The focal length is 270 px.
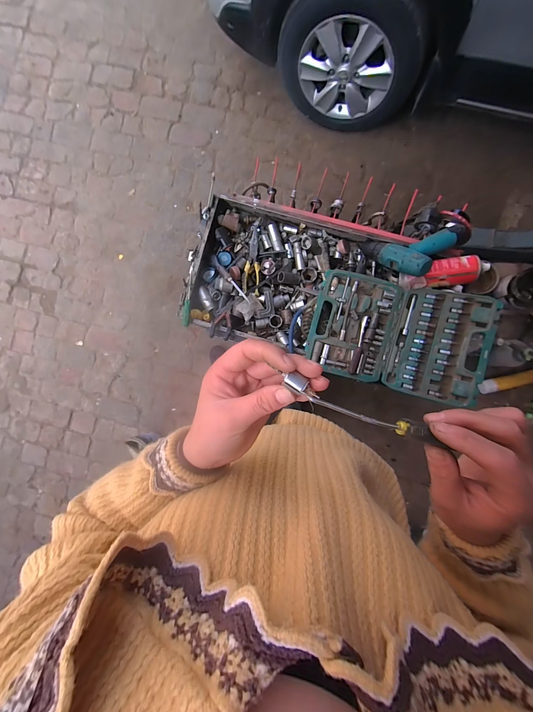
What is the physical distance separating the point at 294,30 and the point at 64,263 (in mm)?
1493

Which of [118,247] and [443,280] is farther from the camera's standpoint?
[118,247]

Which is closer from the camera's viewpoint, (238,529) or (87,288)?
(238,529)

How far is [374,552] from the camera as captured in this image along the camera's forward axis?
21.8 centimetres

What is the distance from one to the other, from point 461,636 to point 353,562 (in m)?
0.081

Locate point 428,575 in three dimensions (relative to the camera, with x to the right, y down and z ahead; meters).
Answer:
(0.137, 0.185, 0.230)

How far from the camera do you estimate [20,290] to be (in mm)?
1511

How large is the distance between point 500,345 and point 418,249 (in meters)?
0.825

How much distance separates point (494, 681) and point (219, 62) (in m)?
2.205

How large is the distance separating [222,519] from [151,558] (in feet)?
0.183

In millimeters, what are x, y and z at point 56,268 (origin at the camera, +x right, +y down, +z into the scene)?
(-1161, -486, 1510)

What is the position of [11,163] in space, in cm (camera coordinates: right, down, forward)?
(-145.8, -109.8, 156.3)

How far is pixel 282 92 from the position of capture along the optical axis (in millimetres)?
1415

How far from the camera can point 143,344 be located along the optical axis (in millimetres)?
1480

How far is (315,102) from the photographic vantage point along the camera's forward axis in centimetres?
129.1

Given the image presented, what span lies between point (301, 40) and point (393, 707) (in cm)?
166.6

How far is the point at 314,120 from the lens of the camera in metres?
1.407

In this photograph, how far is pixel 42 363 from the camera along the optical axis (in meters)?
1.491

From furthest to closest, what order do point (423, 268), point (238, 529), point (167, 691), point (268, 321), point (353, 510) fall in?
point (268, 321), point (423, 268), point (353, 510), point (238, 529), point (167, 691)

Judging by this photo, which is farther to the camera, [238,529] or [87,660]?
[238,529]

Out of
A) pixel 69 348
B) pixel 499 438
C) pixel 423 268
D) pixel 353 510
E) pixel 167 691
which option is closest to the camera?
pixel 167 691

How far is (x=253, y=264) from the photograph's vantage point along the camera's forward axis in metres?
0.730

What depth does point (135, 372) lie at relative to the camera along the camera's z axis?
4.828 feet
